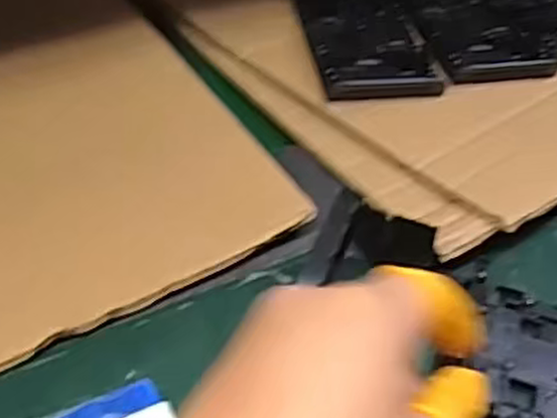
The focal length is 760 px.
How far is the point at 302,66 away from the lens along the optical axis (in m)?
0.50

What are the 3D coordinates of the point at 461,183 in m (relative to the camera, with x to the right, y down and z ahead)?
(0.100, -0.014, 0.406)

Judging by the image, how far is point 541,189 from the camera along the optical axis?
398mm

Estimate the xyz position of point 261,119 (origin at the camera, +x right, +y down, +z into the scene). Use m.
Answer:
(-0.009, -0.055, 0.472)

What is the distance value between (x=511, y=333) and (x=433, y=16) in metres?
0.28

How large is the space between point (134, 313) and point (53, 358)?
38mm

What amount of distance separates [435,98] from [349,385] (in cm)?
31.5

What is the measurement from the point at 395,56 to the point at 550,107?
0.350 ft

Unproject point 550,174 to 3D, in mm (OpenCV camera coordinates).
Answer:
(151, -19, 408)

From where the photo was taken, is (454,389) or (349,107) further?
(349,107)

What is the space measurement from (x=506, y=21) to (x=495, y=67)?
77mm

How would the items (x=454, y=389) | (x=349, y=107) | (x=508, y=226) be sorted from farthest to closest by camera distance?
(x=349, y=107)
(x=508, y=226)
(x=454, y=389)

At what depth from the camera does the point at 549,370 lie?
0.34 metres

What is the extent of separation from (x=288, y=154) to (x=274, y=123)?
24mm

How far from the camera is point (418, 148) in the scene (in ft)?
1.42

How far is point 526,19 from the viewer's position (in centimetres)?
55.1

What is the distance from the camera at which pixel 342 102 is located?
47.0 centimetres

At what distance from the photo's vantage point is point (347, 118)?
1.507 ft

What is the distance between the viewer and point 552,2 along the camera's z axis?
57.5cm

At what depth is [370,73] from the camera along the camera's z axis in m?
0.48

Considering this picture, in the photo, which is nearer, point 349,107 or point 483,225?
point 483,225

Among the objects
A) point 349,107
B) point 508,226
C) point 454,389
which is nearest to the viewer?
point 454,389

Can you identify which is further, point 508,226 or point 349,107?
point 349,107
